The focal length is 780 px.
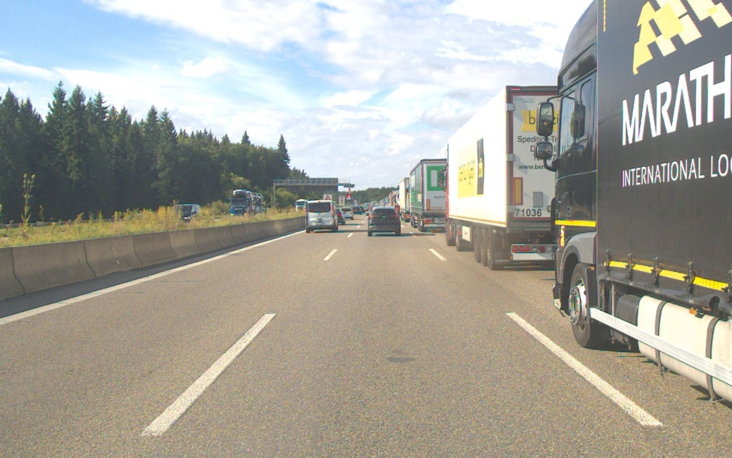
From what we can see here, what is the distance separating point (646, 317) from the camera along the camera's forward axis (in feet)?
22.2

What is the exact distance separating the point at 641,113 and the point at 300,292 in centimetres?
859

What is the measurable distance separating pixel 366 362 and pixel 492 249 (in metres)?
11.6

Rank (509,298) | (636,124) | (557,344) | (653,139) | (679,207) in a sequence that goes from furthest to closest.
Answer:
(509,298), (557,344), (636,124), (653,139), (679,207)

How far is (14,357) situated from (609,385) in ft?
19.4

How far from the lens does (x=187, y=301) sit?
12.9 m

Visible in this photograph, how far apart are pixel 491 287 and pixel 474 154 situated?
7966 millimetres

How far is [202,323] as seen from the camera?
10.4 m

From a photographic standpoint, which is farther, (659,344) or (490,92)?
(490,92)

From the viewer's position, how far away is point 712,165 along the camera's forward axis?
5.25 m

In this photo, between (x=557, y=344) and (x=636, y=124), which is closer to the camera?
(x=636, y=124)

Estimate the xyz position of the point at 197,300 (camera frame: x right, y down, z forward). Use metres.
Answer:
(-2.81, 1.13, 13.10)

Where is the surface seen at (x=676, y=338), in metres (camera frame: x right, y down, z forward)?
(2.42, 0.81, 5.99)

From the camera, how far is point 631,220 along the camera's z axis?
6869 mm

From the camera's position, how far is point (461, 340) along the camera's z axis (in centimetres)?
911

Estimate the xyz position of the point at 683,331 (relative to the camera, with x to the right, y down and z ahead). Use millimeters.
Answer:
(2420, 747, 5856)

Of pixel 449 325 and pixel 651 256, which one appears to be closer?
pixel 651 256

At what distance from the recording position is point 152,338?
9317mm

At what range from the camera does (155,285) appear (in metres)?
15.8

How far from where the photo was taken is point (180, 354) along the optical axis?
27.0ft

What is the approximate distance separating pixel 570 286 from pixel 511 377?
2581mm

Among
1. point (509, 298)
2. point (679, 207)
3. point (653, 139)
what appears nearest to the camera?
point (679, 207)

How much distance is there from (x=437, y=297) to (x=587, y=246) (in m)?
5.33
